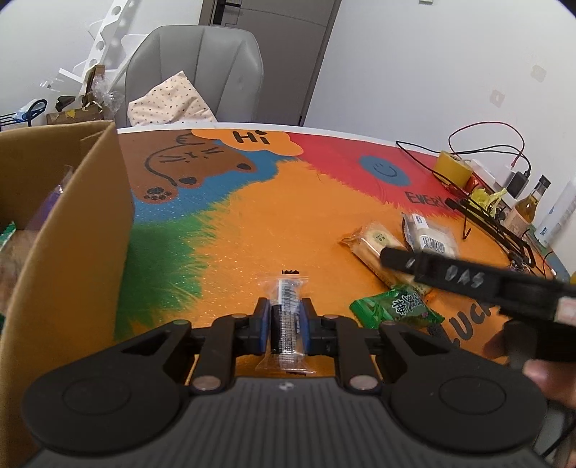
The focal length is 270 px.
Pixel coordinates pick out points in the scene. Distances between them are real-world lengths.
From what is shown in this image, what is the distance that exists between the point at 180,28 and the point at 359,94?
1024mm

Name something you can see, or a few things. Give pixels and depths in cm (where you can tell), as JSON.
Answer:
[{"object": "colourful tabletop", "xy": [252, 223], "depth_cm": 25.3}, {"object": "black rack", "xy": [493, 223], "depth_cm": 38.2}, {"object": "clear-wrapped dark snack bar", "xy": [286, 306]}, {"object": "cardboard box", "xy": [76, 230], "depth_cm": 9.3}, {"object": "green packet", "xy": [396, 306], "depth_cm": 17.8}, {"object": "grey chair", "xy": [198, 72], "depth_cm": 79.0}]

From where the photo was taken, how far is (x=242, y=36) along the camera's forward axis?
0.742 m

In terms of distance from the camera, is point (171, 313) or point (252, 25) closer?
point (171, 313)

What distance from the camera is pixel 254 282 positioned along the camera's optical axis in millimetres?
206

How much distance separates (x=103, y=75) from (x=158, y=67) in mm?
845

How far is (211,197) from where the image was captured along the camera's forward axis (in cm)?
26.7

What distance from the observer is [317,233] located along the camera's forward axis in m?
0.264

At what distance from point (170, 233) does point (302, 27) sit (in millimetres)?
1904

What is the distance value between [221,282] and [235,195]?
0.369 ft

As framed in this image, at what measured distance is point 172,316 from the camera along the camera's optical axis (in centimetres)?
16.8

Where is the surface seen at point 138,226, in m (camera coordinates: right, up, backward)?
(-0.132, 0.013, -0.216)

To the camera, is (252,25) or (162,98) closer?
(162,98)

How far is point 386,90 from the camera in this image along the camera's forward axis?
111.8 centimetres

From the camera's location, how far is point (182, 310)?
0.173 metres

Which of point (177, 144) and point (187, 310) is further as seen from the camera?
point (177, 144)

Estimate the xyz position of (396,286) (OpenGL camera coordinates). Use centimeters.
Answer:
(9.3, -3.8, -20.9)

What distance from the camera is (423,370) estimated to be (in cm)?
6.0
